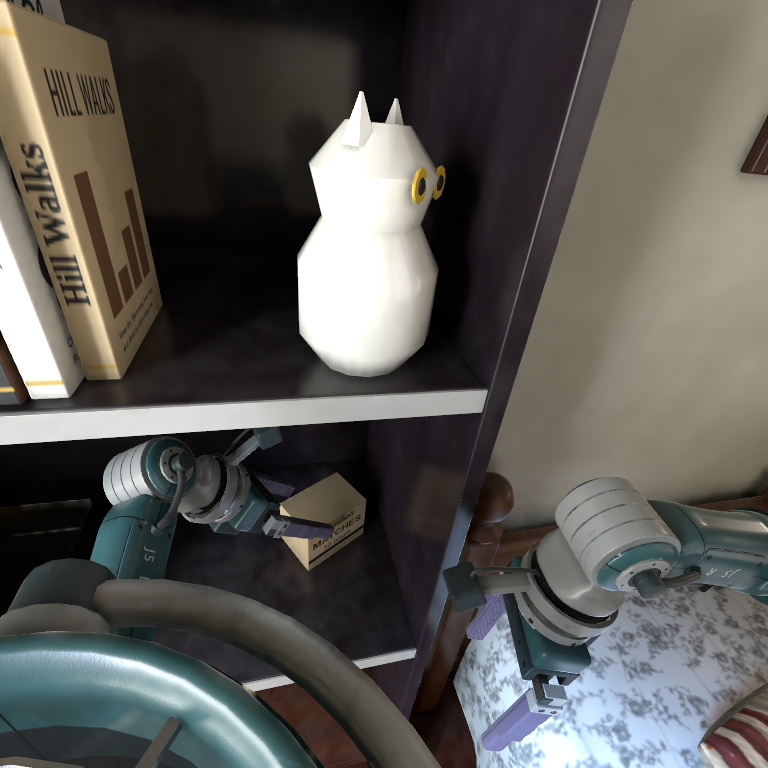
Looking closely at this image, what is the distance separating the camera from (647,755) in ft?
2.51

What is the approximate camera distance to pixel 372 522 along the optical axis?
0.65 metres

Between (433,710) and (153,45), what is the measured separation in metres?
1.69

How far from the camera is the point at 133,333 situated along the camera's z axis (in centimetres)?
28.5

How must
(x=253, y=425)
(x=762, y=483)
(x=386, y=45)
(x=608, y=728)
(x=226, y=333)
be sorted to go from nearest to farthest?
(x=253, y=425) → (x=226, y=333) → (x=386, y=45) → (x=608, y=728) → (x=762, y=483)

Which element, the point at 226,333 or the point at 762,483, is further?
the point at 762,483

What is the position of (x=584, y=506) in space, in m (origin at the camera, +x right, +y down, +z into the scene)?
(0.132, 0.081, 0.271)

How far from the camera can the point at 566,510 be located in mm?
281

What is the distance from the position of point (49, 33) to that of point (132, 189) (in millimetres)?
108

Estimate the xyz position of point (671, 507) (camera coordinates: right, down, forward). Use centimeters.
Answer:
(20.1, 8.6, 28.7)

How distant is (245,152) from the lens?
1.522 ft

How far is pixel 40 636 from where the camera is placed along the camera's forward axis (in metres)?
0.13

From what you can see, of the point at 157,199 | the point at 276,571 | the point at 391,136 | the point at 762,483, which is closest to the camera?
the point at 391,136

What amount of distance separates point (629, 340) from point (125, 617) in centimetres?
84.1

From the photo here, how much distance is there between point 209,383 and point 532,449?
0.76 m

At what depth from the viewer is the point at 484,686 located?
0.99 m

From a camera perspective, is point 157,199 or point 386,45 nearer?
point 386,45

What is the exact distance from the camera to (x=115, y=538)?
1.017ft

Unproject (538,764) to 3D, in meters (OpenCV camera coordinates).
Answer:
(0.307, 0.755, 0.815)

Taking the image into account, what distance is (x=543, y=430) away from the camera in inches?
33.51

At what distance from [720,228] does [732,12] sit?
29.1 centimetres

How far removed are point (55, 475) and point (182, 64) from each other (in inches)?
23.69
